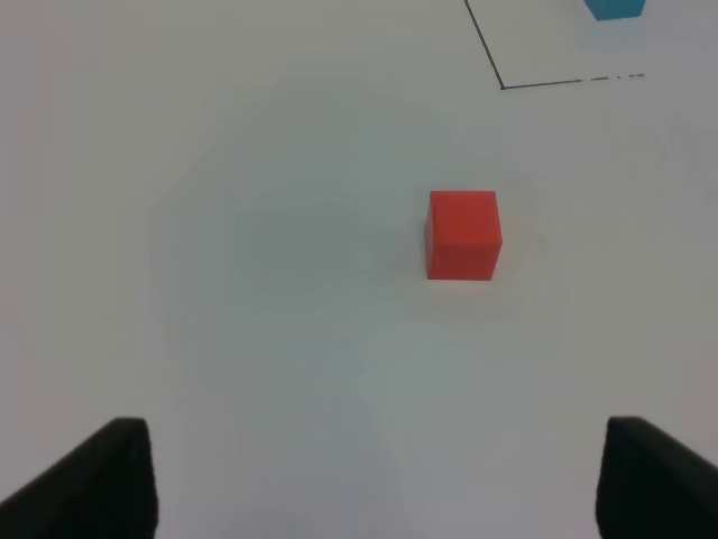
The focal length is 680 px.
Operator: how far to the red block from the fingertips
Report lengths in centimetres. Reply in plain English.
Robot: 27.1cm away.
